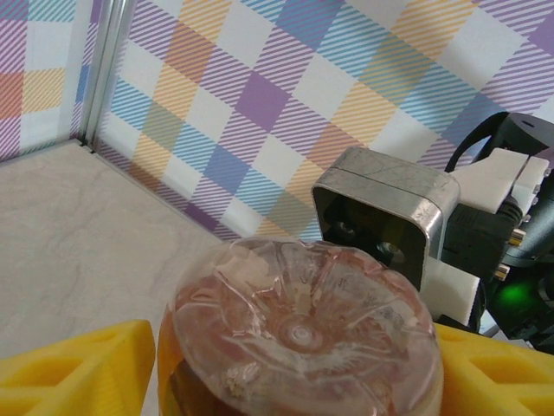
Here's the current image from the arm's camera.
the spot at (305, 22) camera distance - 0.580 m
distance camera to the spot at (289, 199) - 0.742 m
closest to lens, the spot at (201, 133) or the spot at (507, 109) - the spot at (507, 109)
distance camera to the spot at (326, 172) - 0.117 m
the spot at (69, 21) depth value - 0.602 m
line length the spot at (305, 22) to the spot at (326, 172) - 0.557 m
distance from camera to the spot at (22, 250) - 0.530 m
